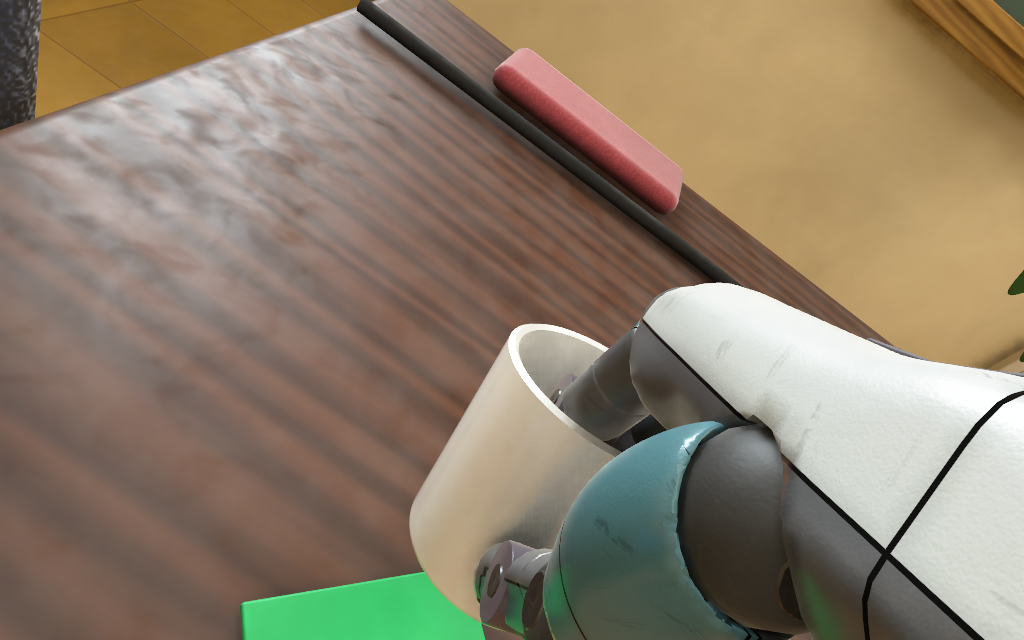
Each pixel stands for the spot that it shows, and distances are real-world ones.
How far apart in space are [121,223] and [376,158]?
20.0cm

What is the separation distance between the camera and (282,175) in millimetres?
417

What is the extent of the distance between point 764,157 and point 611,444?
8.085 ft

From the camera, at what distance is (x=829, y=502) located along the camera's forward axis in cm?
7.7

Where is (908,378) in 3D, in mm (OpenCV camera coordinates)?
(51, 8, 81)

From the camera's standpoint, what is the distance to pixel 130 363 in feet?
0.937

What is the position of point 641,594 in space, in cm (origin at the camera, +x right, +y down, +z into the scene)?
(2.0, 4.3, 9.9)

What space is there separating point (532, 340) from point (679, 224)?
0.524 m

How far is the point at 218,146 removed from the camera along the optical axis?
15.82 inches

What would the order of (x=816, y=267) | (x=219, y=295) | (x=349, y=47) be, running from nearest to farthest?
(x=219, y=295)
(x=349, y=47)
(x=816, y=267)

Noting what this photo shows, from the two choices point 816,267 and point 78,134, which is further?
point 816,267

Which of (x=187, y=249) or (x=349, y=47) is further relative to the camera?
(x=349, y=47)

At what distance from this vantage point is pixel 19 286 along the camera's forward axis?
0.281 meters

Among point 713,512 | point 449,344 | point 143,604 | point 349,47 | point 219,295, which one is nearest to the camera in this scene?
point 713,512

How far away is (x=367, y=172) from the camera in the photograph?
18.43 inches

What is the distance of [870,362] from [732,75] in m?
2.458

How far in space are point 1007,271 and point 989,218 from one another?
244 millimetres

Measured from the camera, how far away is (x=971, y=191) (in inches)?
88.42

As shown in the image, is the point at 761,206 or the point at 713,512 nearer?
the point at 713,512

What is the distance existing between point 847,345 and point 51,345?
1.008 feet

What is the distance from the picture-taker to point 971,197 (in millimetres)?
2257

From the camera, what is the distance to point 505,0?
2.333 meters

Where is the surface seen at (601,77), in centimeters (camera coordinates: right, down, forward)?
(34.1, -92.5, 238.9)
